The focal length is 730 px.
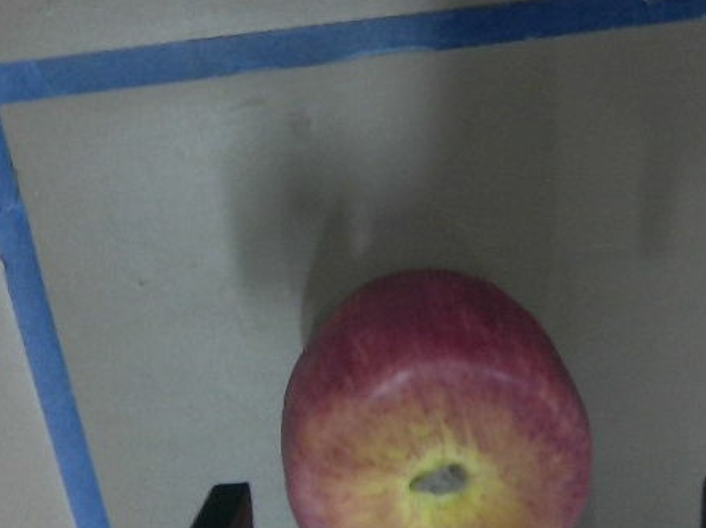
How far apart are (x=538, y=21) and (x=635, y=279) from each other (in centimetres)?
7.9

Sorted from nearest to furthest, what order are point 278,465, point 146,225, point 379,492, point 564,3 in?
point 379,492
point 564,3
point 146,225
point 278,465

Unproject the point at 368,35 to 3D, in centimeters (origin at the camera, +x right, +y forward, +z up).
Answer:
(0.4, 18.4, 5.8)

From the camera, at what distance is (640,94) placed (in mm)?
188

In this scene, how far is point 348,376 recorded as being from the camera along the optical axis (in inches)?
6.41

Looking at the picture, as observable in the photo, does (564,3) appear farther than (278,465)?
No

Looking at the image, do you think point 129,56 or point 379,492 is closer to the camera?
point 379,492

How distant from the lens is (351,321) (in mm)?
178

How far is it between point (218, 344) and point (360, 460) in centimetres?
7.1

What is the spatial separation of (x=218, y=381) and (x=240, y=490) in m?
0.074

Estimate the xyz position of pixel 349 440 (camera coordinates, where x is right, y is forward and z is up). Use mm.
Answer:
(-1, 158, -37)

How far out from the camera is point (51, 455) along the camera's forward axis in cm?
22.6

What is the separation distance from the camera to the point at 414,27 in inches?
7.22

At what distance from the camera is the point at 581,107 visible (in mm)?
189

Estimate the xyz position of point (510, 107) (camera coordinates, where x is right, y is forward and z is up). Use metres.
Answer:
(0.041, 0.190, 0.042)

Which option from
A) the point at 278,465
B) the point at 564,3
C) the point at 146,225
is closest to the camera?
the point at 564,3

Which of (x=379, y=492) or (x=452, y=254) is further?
(x=452, y=254)

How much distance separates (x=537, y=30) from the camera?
0.183 metres

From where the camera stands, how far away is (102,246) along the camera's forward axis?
20.4 centimetres

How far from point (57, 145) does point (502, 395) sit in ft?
0.422

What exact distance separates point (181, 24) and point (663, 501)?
0.664 feet

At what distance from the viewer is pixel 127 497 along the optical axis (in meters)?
0.231

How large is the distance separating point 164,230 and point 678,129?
142 millimetres
